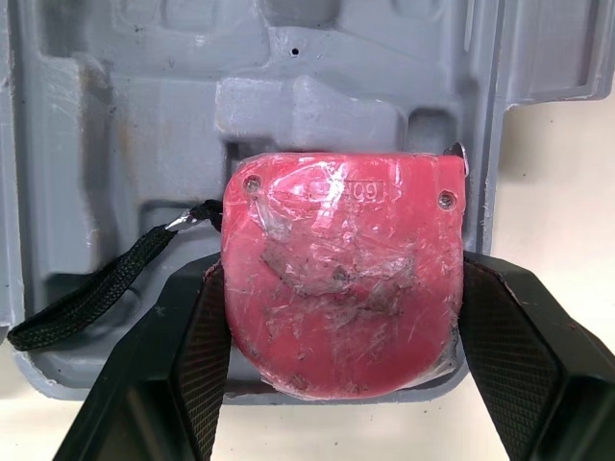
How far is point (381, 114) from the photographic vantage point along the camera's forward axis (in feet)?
0.318

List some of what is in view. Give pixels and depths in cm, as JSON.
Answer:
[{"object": "red tape measure", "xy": [340, 288], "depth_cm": 8.3}]

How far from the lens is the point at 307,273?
0.272ft

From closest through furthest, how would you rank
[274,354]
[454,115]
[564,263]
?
[274,354], [454,115], [564,263]

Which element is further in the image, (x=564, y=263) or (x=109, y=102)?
(x=564, y=263)

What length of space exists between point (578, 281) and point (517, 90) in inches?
2.95

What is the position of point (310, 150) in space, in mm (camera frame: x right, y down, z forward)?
(1, -20, 93)

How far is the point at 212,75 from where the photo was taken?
101 mm

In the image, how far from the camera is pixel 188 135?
0.101 metres

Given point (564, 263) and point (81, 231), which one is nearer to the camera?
point (81, 231)

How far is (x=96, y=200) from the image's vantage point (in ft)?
0.316

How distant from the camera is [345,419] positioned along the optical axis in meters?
0.126

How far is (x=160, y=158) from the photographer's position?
0.101 m

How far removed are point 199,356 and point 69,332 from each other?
4.9cm

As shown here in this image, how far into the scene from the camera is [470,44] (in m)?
0.102

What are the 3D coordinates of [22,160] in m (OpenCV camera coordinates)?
(-0.068, -0.016, 0.089)

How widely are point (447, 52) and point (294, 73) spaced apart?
43 mm
